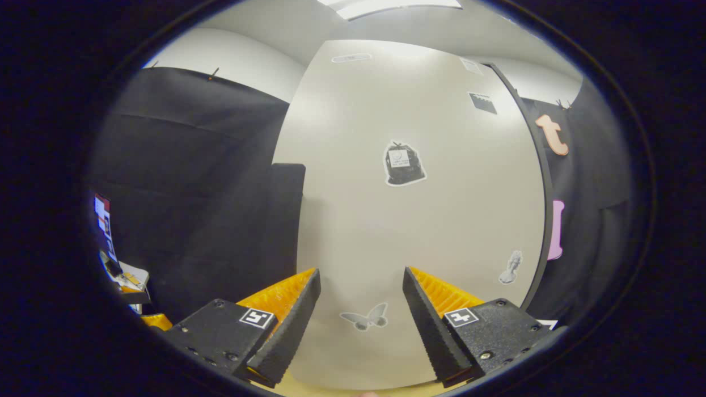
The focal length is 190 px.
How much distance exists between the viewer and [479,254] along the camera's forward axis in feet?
0.464

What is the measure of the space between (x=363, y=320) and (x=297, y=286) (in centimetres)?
8.9

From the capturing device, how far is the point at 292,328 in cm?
7.1

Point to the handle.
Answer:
(287, 208)

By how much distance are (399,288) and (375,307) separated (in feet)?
0.107

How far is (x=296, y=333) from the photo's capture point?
74 millimetres

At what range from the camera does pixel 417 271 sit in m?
0.130

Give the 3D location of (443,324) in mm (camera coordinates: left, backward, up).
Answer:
(-44, -60, -70)

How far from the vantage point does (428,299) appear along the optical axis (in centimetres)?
8.6

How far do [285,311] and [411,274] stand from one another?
9.6 centimetres

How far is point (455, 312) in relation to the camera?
62 millimetres

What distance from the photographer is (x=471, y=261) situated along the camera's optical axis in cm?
14.2

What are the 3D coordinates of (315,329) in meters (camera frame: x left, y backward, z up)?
(0.044, -0.148, -0.164)

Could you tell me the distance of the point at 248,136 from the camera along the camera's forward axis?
276mm

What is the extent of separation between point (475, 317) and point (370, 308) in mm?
119
